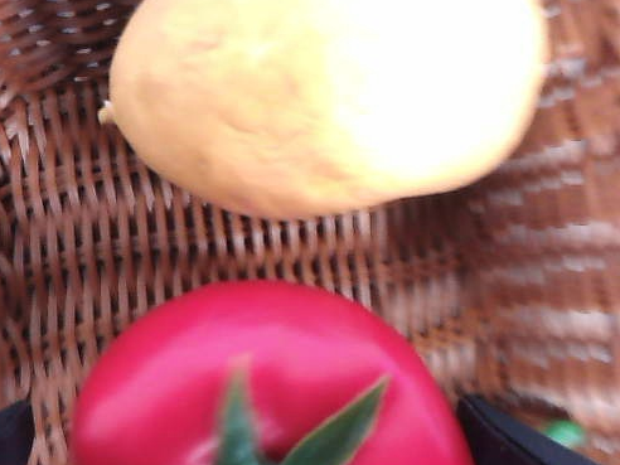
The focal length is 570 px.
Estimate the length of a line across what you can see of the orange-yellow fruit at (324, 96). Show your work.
Physical size ≈ 9.3 cm
Endpoints: (110, 96), (537, 96)
Size in the image = 537 − 110 = 427 px
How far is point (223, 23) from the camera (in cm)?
10.4
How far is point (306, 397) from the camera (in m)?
0.10
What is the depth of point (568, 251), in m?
0.14
